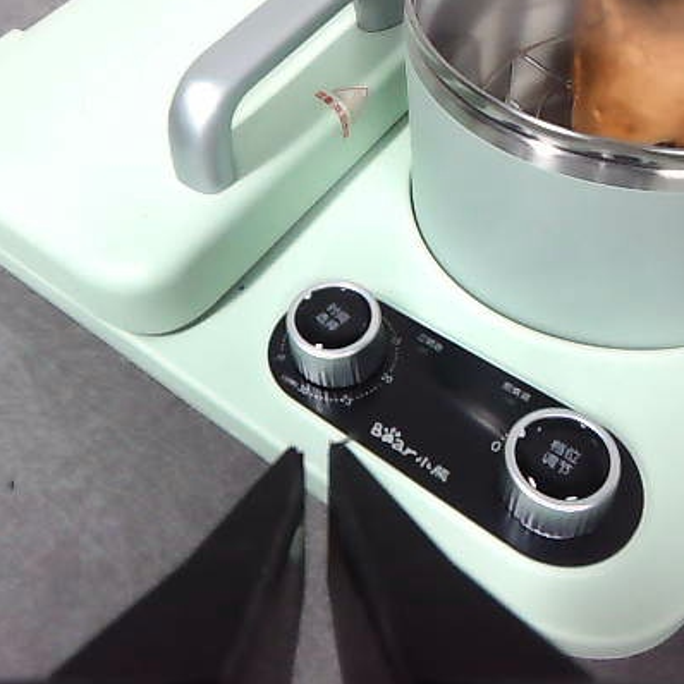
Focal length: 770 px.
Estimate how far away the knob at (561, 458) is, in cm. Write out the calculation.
Physical size ≈ 3.7 cm
Edge pixels: (561, 409), (561, 538)
Apparent size = 538 − 409 = 129 px
Depth = focal length × physical size / apparent size = 770 × 3.7 / 129 = 22.1 cm
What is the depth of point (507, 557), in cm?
22.9
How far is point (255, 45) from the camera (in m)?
0.277
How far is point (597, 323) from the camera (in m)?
0.257
